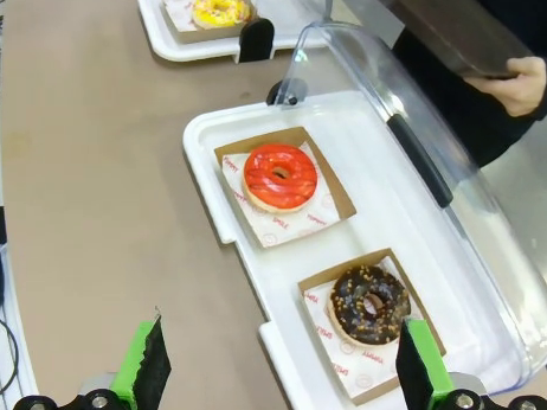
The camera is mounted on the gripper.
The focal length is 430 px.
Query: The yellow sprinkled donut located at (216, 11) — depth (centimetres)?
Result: 64.9
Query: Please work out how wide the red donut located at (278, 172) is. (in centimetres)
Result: 8.7
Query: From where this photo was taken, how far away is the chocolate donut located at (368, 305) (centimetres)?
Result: 44.8
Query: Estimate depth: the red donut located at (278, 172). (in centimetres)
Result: 51.0
